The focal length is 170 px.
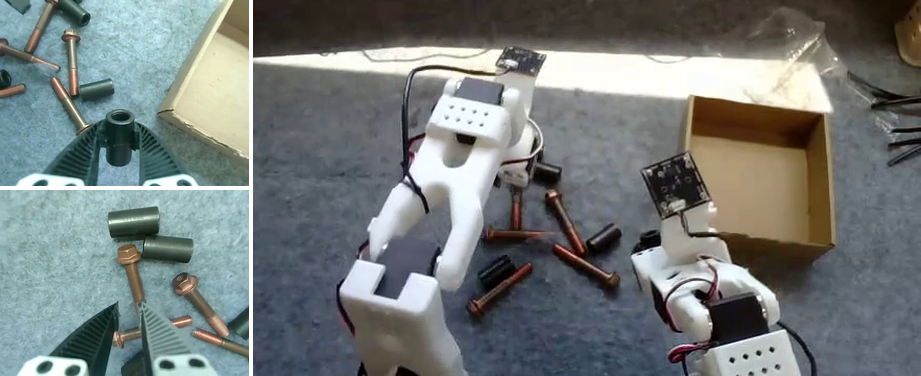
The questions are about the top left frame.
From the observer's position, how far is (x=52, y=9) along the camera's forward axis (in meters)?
0.205

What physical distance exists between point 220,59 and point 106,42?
0.458 feet

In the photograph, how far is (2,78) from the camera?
0.178m

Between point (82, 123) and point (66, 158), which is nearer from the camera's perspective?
point (66, 158)

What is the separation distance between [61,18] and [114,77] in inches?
3.82

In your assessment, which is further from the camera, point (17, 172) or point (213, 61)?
point (213, 61)

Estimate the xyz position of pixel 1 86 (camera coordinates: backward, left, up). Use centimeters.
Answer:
(-18.1, 13.2, 0.7)

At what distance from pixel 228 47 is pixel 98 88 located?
166mm

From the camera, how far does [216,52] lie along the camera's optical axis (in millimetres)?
215

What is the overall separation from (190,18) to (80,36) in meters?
0.140

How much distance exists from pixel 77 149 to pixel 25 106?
0.129 m

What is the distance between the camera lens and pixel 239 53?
0.712ft

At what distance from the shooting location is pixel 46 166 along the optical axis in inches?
7.01

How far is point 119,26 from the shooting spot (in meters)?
0.215

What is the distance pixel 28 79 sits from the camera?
0.194 metres

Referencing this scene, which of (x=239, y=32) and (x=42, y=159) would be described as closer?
(x=42, y=159)

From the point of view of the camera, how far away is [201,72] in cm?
20.8

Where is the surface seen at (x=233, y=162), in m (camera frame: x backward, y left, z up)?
(-0.190, -0.113, -0.075)

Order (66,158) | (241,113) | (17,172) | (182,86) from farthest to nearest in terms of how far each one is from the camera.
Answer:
(241,113) → (17,172) → (182,86) → (66,158)

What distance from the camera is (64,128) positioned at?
0.611ft

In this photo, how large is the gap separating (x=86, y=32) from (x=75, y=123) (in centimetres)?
10.9

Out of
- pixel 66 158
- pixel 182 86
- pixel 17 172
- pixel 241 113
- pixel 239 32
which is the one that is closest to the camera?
pixel 66 158

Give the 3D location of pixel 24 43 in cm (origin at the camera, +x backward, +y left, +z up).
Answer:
(-20.2, 12.0, 5.8)
